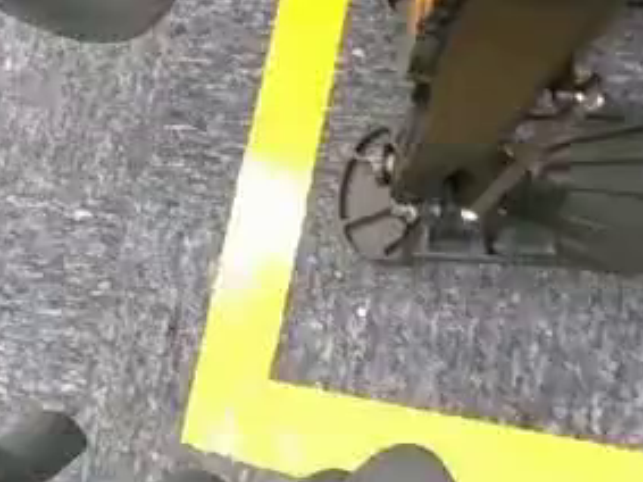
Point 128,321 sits 70cm from the camera.
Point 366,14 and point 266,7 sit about 8cm from each other.
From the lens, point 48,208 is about 75cm away.
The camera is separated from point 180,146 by 72cm.
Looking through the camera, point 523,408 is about 58cm away.
